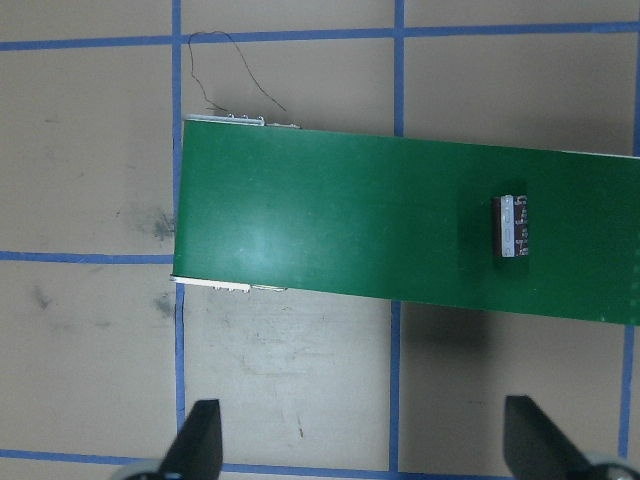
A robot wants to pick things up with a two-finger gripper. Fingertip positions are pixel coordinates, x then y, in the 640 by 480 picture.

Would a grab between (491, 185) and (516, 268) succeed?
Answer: Yes

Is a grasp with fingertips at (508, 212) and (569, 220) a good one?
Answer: No

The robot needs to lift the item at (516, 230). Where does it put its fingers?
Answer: [[484, 227], [535, 224]]

